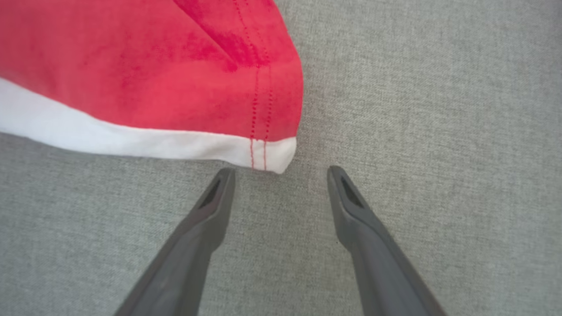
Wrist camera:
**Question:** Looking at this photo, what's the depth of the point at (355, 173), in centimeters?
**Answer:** 11.7 cm

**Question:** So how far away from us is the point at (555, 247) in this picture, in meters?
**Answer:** 0.110 m

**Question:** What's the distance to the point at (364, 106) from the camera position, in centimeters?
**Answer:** 12.2 cm

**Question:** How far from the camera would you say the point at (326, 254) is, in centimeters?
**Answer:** 11.1 cm

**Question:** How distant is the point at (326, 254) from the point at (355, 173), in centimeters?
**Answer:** 4.0 cm

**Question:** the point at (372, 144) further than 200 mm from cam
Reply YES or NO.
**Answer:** NO

